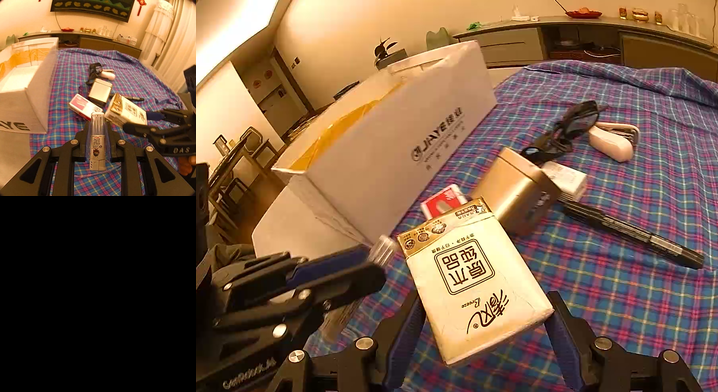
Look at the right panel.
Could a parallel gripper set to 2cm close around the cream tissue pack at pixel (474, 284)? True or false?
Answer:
false
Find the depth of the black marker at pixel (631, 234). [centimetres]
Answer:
~16.6cm
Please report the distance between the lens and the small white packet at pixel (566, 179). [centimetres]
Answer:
~20.5cm
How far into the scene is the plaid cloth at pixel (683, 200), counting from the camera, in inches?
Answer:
~6.9in
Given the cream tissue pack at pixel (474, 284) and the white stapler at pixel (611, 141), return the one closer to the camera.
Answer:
the cream tissue pack
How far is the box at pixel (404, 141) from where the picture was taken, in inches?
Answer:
~9.7in
